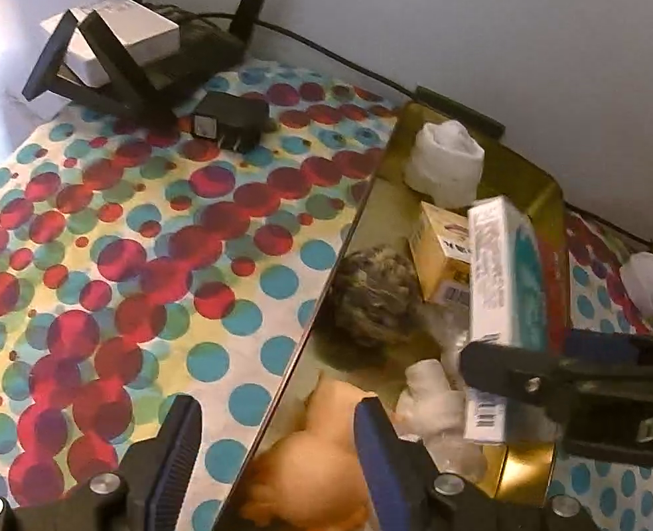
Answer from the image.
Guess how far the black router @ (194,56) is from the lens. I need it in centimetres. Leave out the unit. 31.3
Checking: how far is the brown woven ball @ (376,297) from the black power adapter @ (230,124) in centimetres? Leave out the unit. 17.4
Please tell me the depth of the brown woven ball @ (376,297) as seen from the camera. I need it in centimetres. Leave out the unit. 20.0
